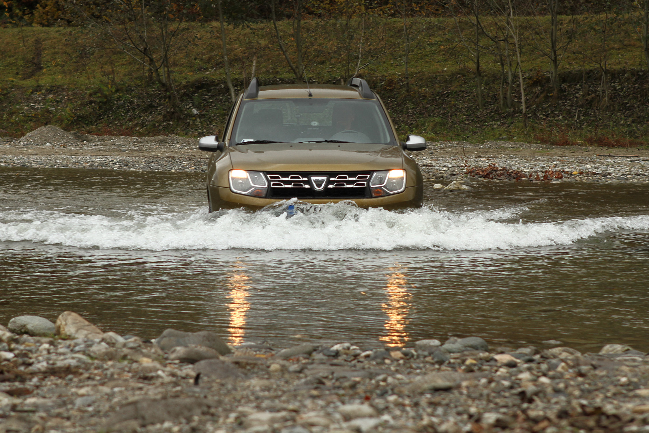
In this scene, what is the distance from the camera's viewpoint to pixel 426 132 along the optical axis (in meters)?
53.4

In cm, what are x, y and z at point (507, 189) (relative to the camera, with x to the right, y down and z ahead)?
(349, -51, 2578)

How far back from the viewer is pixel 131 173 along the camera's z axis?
32531 mm

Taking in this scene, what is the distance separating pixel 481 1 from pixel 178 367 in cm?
5015

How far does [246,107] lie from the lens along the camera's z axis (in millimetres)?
16125

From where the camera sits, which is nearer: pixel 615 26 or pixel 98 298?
pixel 98 298

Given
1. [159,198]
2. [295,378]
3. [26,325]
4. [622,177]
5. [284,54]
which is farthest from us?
[284,54]

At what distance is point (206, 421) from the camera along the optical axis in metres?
5.22

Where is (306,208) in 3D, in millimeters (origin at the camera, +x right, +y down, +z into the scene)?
(-182, -79, 13383)

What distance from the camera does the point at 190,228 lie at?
1495 cm

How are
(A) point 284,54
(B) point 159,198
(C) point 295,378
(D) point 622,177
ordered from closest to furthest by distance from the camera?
(C) point 295,378, (B) point 159,198, (D) point 622,177, (A) point 284,54

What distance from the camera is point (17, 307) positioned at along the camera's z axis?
9648mm

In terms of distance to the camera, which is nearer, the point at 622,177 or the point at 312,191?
the point at 312,191

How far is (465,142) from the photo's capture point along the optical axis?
4837cm

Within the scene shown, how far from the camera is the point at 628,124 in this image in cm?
5037

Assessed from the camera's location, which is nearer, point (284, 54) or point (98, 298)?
point (98, 298)

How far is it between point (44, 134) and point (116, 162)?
631 inches

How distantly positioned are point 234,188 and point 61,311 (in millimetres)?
4428

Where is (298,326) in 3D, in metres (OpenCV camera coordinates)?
(-0.16, 0.70, 8.59)

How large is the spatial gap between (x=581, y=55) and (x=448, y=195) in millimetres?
37358

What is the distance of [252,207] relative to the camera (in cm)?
1350

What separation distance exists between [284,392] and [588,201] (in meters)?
16.5

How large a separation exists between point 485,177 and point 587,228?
1378 centimetres
